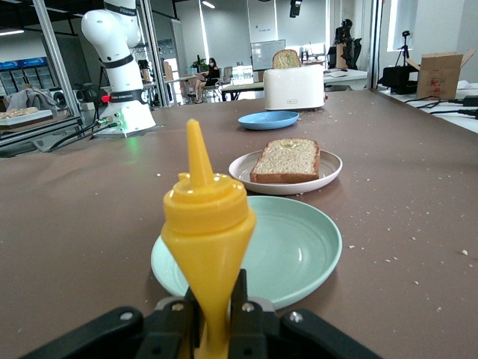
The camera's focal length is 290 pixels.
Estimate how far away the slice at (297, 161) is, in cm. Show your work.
Real size: about 11.1 cm
Opposite edges: (257, 161), (320, 161)
Size in pixels = 320 - 257 = 63 px
Depth = focal length * real size / size in pixels = 290 * 11.1 / 63 = 51.1 cm
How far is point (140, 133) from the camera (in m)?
1.049
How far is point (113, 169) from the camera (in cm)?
67.7
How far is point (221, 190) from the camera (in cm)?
10.9
